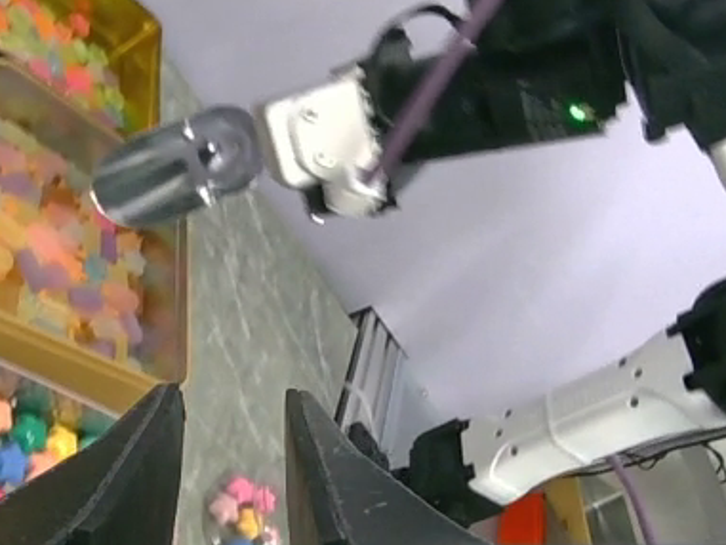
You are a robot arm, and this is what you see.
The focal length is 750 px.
Q: Quick one: depth of the spot at (185,159)? Give it in cm.
A: 44.4 cm
Q: am i right that the spot at (254,159) is further from camera than the spot at (450,364)
True or false?
A: false
Q: is the spot at (483,181) nearer to camera compared to the spot at (431,58)
True or false?
A: false
Q: What is the distance between the camera and the spot at (277,237)? Give it in cm.
A: 80.7 cm
Q: In this photo, does the spot at (690,75) lie less than 14 cm from the point the shot was taken from? True or false?
A: false
